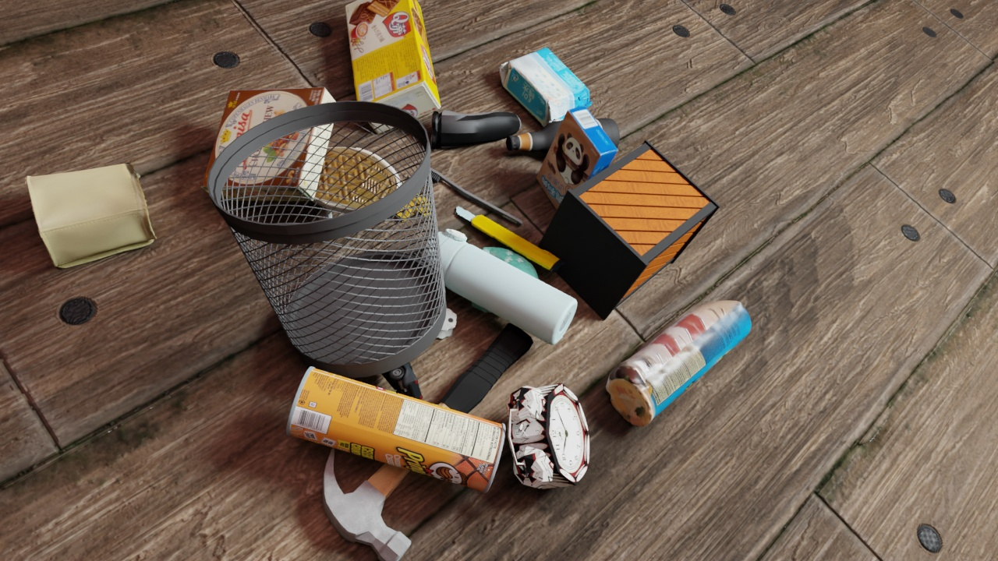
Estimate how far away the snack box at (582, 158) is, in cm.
103.1
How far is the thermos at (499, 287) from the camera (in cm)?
91.0
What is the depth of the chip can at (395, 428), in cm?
75.5
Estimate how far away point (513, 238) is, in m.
0.996
